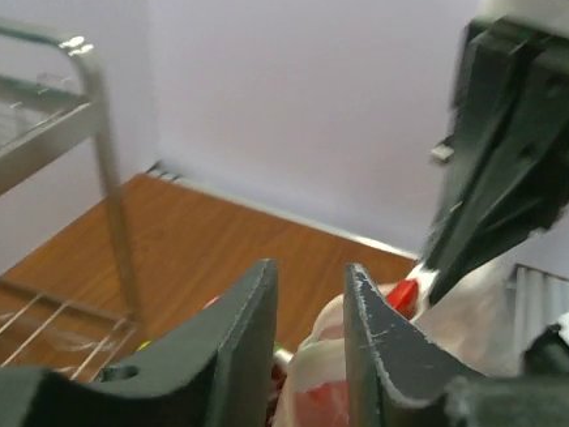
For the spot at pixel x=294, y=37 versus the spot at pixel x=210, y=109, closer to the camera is the spot at pixel x=294, y=37.
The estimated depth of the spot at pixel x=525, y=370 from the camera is 58.9 cm.
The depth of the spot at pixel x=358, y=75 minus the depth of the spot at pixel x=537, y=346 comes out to 23.8 cm.
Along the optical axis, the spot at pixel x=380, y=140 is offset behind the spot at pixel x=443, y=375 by 78.4 cm.
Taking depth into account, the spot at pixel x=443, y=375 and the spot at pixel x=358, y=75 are 78.3 cm apart.
